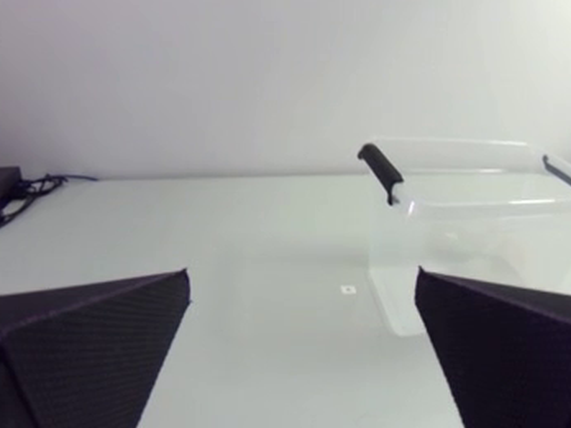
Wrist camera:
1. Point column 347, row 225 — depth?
Approximately 60.8 centimetres.
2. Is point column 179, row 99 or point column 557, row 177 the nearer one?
Point column 557, row 177.
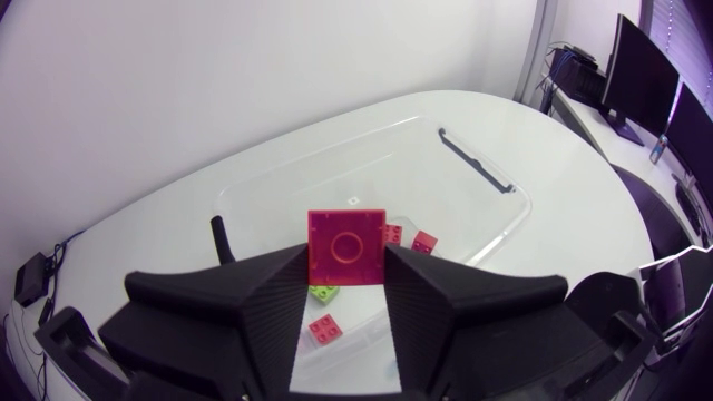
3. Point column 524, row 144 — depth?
Approximately 55.5 centimetres.
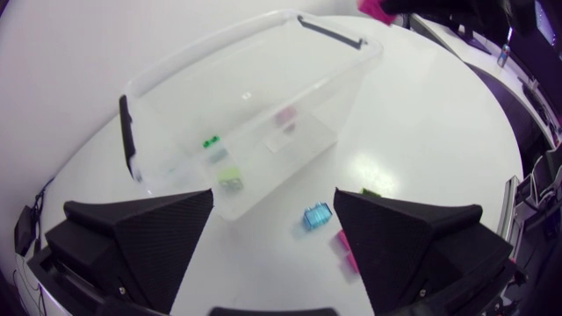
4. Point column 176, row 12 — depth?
Approximately 41.4 centimetres.
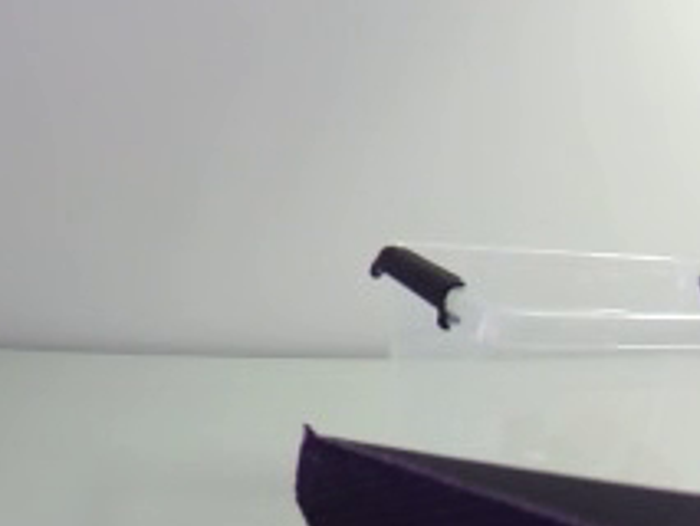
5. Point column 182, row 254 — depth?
Approximately 77.7 centimetres.
